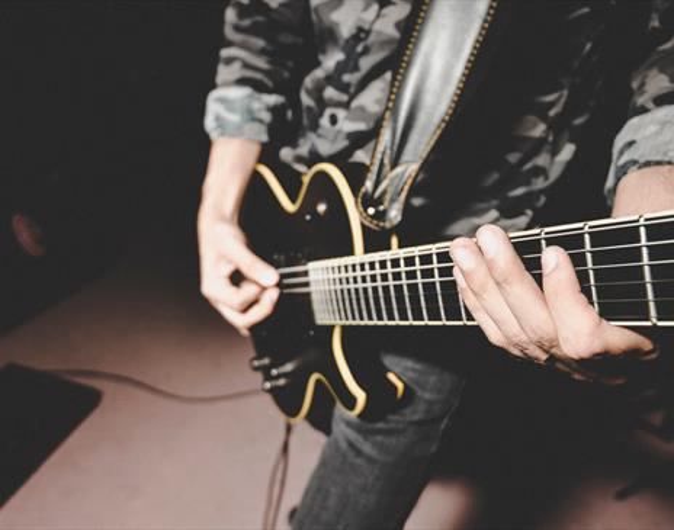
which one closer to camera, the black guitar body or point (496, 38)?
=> The closer one is point (496, 38).
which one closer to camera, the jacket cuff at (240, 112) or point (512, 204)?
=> The closer one is point (512, 204).
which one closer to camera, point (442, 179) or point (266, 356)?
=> The closer one is point (442, 179).
